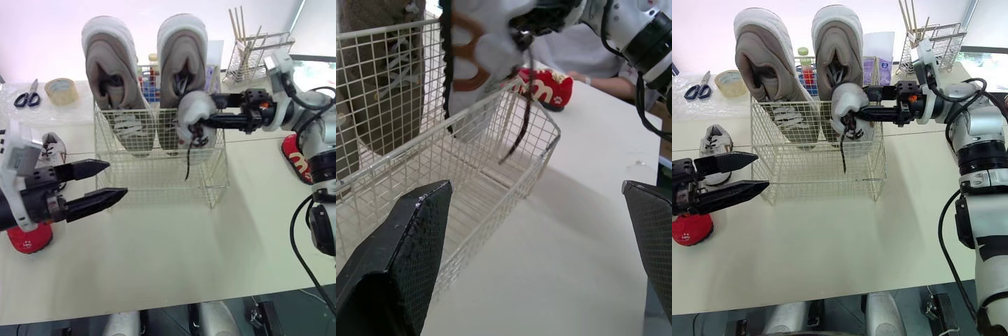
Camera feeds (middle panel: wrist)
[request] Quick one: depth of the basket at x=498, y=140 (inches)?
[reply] approximately 14.9 inches
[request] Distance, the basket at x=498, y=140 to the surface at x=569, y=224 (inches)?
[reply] approximately 5.8 inches
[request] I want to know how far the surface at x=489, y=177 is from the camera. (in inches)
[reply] approximately 15.0 inches
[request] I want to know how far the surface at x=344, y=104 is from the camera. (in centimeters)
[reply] approximately 23.1 centimeters
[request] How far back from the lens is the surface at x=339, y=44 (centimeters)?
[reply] approximately 20.2 centimeters
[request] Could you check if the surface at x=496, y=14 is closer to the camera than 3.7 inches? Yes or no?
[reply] no
